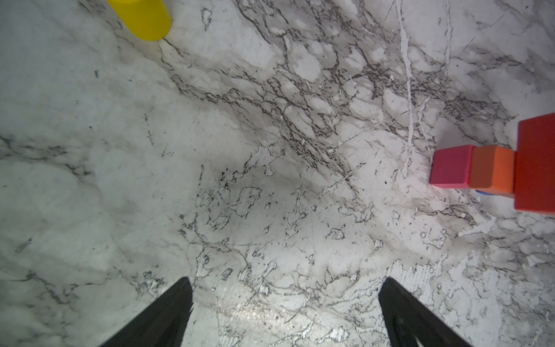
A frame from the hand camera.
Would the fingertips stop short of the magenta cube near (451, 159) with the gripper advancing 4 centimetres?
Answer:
yes
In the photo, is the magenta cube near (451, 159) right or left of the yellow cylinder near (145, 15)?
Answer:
right
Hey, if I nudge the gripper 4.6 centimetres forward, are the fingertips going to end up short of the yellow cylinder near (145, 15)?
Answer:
yes
